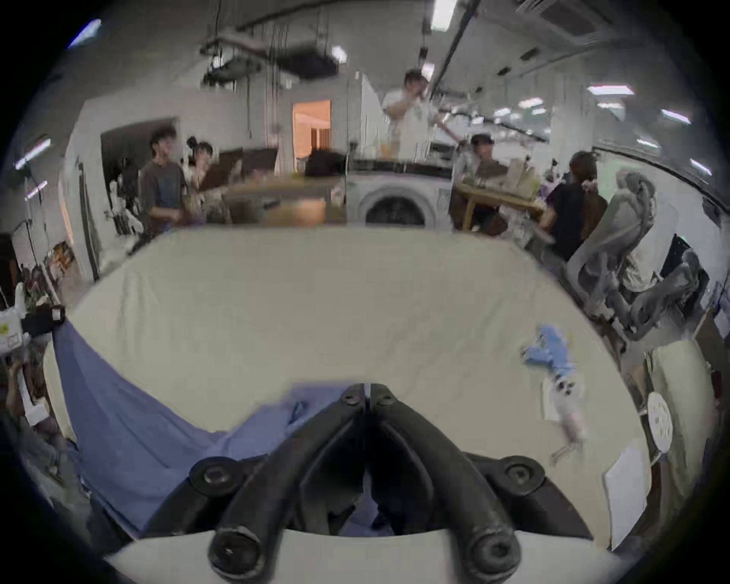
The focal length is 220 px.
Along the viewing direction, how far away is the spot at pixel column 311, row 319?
44.7 centimetres.
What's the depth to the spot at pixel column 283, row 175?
130.9 centimetres.
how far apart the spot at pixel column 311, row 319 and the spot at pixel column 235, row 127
635.1 centimetres.
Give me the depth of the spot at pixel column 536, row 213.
96.4 centimetres.
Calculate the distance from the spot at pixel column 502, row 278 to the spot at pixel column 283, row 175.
145.8 centimetres.
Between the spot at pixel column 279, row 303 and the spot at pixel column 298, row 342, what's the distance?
13.7 centimetres.
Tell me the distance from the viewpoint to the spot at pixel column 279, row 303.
48.8 centimetres.
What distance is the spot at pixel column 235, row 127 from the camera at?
383.5 centimetres.
